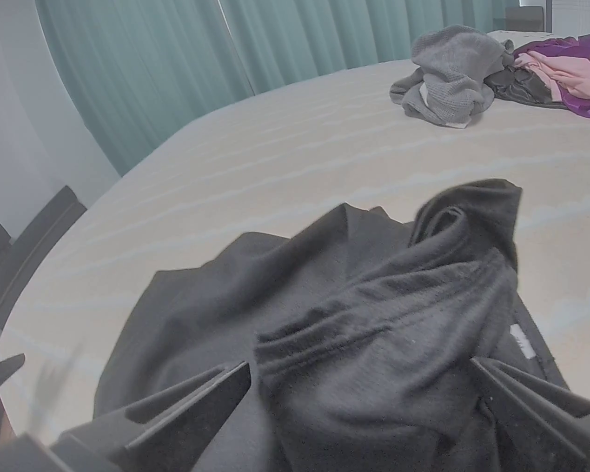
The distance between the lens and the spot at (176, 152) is 723 millimeters.
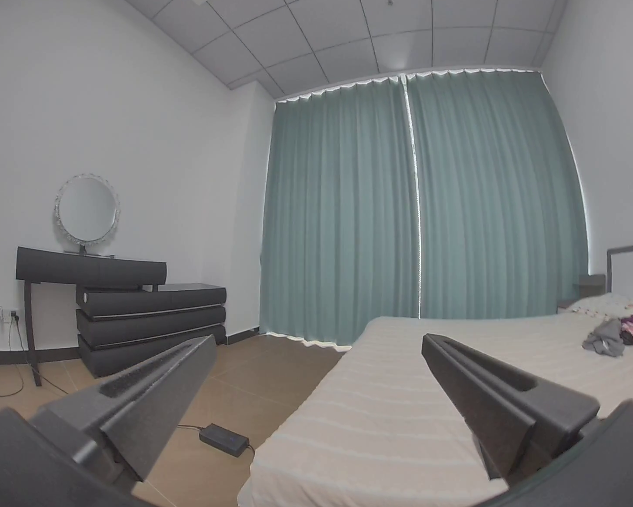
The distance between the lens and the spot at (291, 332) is 2313 millimeters.
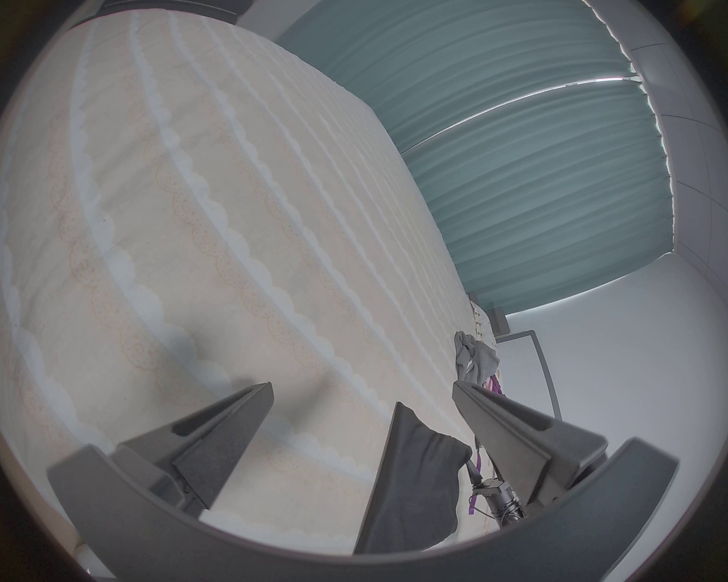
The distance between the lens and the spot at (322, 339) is 177 millimeters.
